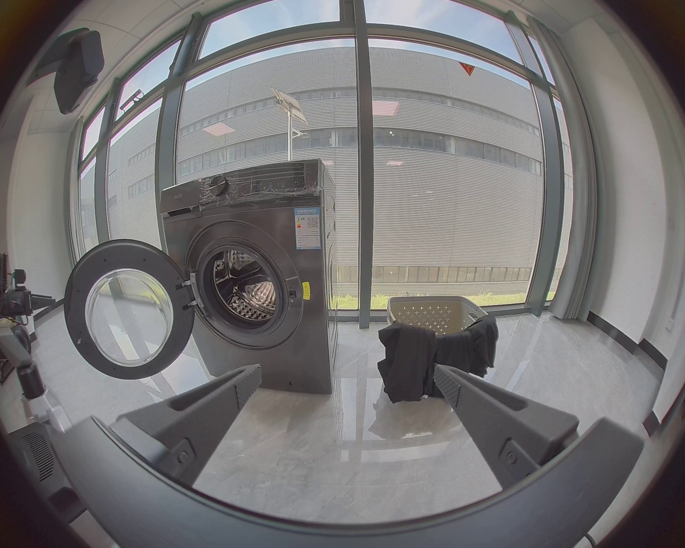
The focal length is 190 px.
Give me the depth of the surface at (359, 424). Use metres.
0.556 metres

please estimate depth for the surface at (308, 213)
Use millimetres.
465 millimetres

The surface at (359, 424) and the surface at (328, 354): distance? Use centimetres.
29.6 centimetres

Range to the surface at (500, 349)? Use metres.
0.842 metres

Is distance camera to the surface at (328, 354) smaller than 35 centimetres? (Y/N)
N

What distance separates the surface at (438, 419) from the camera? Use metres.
0.537 metres

